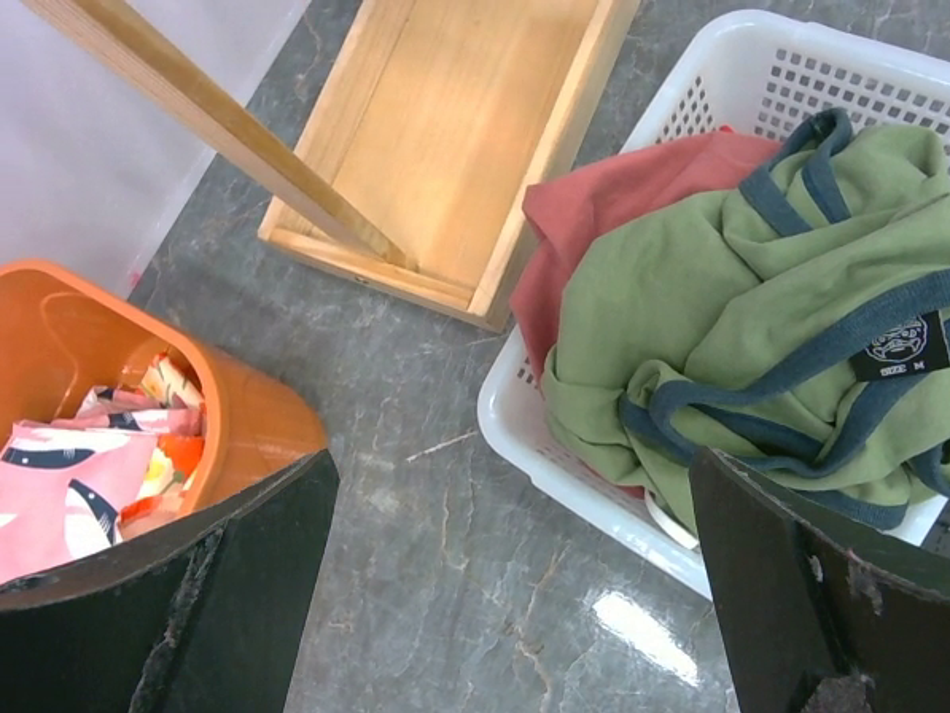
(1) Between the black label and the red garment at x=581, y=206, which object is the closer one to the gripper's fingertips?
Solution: the black label
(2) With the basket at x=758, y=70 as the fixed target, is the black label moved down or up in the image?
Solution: up
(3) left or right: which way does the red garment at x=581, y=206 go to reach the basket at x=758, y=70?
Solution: right
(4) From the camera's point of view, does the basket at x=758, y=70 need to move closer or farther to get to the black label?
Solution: closer
